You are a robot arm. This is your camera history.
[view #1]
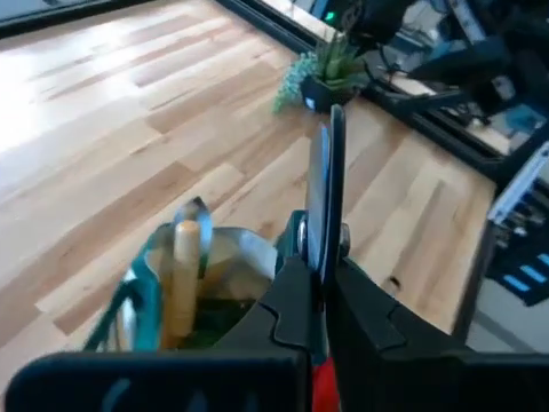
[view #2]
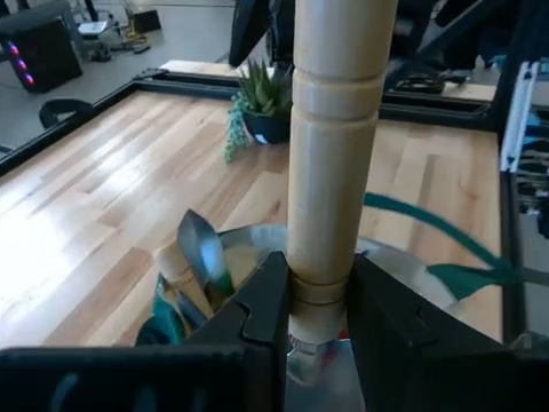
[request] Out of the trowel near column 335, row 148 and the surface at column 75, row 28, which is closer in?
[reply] The trowel near column 335, row 148.
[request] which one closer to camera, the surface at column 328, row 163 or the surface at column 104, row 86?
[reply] The surface at column 328, row 163.
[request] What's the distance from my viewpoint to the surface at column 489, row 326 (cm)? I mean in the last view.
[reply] Approximately 34.5 centimetres.
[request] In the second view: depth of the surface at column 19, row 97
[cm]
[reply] Approximately 353.9 centimetres.
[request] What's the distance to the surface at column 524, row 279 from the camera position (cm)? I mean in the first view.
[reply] Approximately 75.2 centimetres.
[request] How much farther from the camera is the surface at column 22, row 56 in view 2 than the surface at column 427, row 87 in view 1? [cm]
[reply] 256.0 centimetres.
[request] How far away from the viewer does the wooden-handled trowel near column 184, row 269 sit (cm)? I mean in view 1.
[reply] Approximately 26.4 centimetres.
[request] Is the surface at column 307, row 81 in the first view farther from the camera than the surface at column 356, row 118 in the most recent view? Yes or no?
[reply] Yes.
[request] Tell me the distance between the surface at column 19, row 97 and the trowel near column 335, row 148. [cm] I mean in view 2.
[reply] Approximately 436.0 centimetres.
